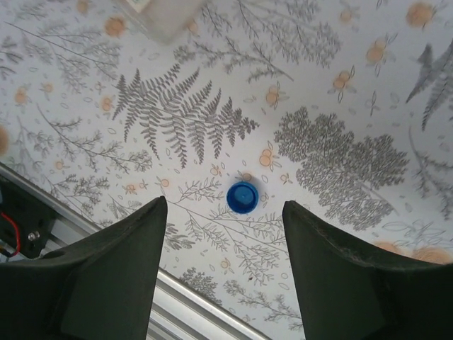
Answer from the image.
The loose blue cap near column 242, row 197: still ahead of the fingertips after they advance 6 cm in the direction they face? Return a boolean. true
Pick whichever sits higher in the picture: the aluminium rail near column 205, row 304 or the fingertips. the fingertips
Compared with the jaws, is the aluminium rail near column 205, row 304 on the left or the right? left
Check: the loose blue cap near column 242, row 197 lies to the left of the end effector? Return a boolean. false
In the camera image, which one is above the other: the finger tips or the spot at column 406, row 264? the finger tips
